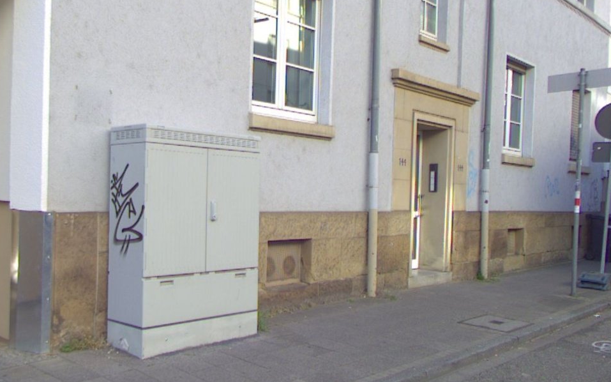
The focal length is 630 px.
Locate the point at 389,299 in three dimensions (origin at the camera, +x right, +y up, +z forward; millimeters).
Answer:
(1016, -1302, 8114)

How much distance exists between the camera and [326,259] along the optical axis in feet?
25.7

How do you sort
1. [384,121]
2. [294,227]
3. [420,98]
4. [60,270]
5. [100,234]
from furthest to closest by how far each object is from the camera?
1. [420,98]
2. [384,121]
3. [294,227]
4. [100,234]
5. [60,270]

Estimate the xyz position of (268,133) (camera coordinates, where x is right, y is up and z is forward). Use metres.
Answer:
(-0.41, 0.60, 6.99)

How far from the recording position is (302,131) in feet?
24.4

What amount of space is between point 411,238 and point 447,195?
1.45 metres

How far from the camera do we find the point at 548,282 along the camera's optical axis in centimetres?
1089

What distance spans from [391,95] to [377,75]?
1.86 feet

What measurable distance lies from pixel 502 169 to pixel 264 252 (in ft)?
21.2

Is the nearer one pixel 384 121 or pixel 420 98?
pixel 384 121

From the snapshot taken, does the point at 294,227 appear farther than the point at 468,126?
No

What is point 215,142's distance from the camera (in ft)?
18.3

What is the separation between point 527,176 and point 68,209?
10.2 m

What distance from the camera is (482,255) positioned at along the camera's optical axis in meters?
11.4

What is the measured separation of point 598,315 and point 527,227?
4.44 metres

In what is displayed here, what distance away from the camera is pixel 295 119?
7.28m

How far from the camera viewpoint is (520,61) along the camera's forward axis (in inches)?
513

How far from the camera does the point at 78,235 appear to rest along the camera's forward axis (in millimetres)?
5068

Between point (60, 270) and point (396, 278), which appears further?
point (396, 278)

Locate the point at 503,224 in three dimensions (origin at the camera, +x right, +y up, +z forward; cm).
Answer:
(346, -58, 1207)

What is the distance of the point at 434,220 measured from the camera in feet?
35.0

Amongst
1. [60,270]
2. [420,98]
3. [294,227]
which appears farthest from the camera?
[420,98]

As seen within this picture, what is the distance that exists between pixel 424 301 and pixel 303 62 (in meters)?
3.29
